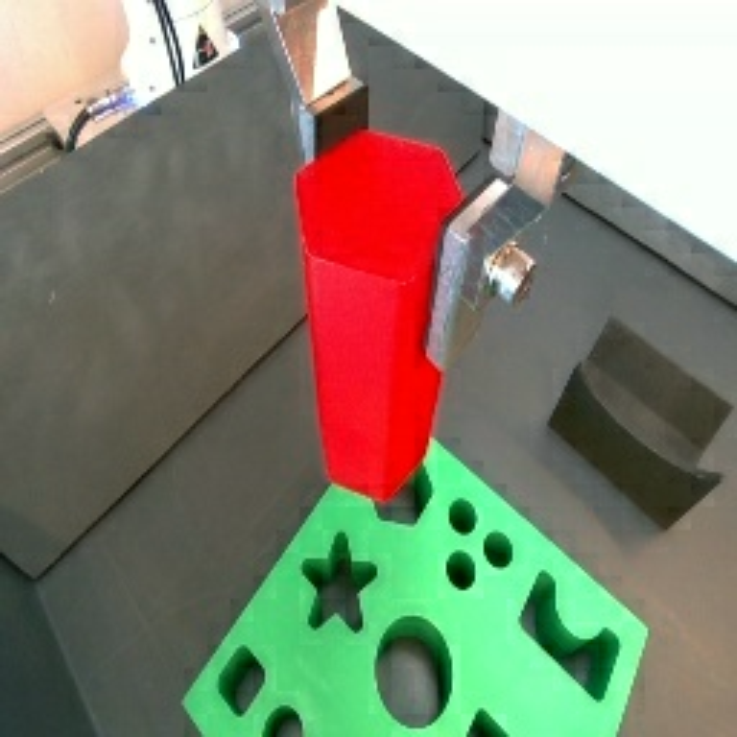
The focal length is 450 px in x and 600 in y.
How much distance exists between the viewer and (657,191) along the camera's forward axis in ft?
0.216

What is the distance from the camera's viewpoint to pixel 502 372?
0.464m

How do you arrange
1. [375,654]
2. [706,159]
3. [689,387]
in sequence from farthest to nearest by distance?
[689,387] → [375,654] → [706,159]

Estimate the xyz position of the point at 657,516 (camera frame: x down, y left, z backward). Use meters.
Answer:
(0.094, -0.258, -0.386)

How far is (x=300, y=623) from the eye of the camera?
314 mm

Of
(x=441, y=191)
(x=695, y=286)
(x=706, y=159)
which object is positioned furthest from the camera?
(x=695, y=286)

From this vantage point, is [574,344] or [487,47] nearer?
[487,47]

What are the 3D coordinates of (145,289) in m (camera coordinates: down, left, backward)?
(-0.054, 0.188, -0.394)

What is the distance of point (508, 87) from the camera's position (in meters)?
0.075

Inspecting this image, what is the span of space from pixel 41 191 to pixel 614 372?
1.708 ft

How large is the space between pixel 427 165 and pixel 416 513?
296mm

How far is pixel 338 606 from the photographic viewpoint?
36.1 centimetres

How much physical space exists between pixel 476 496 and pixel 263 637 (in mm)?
176

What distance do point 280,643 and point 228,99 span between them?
0.355 m

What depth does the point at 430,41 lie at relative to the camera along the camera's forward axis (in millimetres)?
82

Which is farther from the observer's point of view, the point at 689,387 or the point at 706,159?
the point at 689,387

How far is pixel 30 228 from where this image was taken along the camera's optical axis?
1.105ft

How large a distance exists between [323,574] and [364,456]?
0.692 feet

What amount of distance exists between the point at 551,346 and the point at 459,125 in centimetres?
26.5

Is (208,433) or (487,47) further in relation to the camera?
(208,433)

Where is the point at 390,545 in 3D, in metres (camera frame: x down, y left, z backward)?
(0.098, -0.023, -0.337)

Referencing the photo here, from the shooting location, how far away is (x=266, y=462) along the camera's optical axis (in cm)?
42.3

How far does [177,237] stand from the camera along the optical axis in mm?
405
